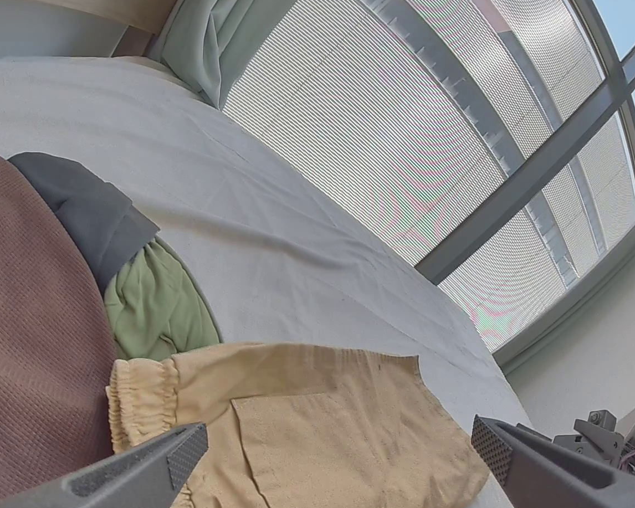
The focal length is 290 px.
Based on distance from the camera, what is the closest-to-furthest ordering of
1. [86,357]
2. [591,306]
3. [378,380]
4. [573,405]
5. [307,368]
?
[86,357] → [307,368] → [378,380] → [573,405] → [591,306]

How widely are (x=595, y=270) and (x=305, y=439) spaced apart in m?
2.223

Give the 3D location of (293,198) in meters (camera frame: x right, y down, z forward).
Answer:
(-0.065, -0.151, 0.766)

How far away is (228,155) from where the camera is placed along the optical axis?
653mm

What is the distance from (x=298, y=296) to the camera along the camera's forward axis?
0.416 m

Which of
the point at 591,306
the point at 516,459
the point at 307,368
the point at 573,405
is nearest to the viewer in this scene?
the point at 516,459

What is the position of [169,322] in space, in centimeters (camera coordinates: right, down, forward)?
(-11.2, 4.9, 19.8)

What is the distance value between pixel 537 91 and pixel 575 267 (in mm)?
1161

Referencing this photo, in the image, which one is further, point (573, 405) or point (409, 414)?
point (573, 405)

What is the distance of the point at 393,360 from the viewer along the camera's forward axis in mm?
433

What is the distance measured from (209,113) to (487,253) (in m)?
1.444

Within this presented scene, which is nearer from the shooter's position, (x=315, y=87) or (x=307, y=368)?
(x=307, y=368)

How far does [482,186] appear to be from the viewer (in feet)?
4.348

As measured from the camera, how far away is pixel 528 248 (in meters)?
1.395

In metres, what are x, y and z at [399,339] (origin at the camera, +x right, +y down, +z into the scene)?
(0.166, 0.174, 0.553)

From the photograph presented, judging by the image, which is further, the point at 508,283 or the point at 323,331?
the point at 508,283

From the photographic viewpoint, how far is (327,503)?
0.511 ft

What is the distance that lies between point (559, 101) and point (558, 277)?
1.077 m

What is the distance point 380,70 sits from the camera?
99.0 centimetres

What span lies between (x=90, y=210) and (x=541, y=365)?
2.353 m

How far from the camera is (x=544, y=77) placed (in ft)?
3.390

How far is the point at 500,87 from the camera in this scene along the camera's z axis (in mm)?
1064
